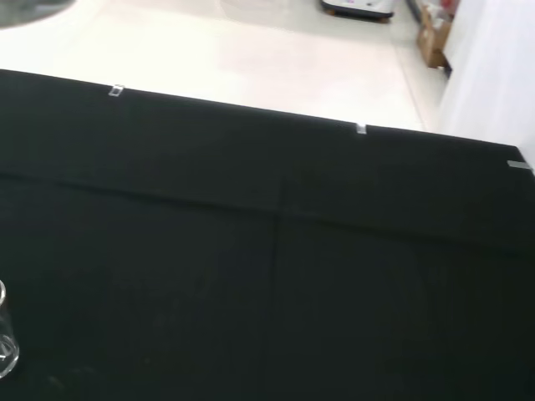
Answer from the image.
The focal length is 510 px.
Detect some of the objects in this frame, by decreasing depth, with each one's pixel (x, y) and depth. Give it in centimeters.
1. cardboard box: [431, 41]; 329.1 cm
2. tablecloth clip: [361, 128]; 103.8 cm
3. tablecloth clip: [115, 91]; 102.2 cm

